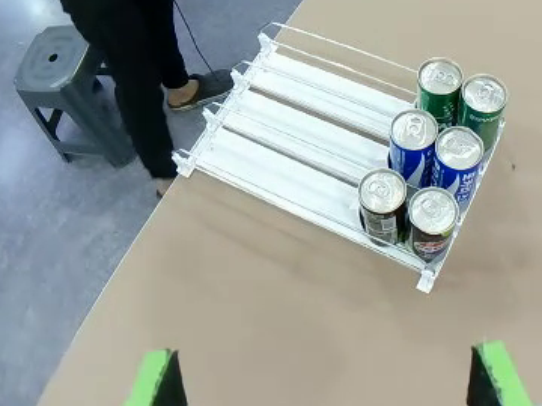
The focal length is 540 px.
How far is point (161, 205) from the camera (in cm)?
72.3
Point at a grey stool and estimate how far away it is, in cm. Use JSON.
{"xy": [59, 71], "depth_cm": 147.0}
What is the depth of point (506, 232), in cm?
65.6
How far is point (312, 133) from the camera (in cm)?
73.6
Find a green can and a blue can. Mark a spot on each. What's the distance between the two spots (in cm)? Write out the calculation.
Green can: at (440, 74), depth ≈ 59.4 cm
Blue can: at (461, 152), depth ≈ 55.0 cm
Gap across the image ≈ 9.2 cm
Depth gap = 59.4 - 55.0 = 4.4 cm
Distance = √(gap across the image² + depth gap²) = √(9.2² + 4.4²) = 10.2 cm
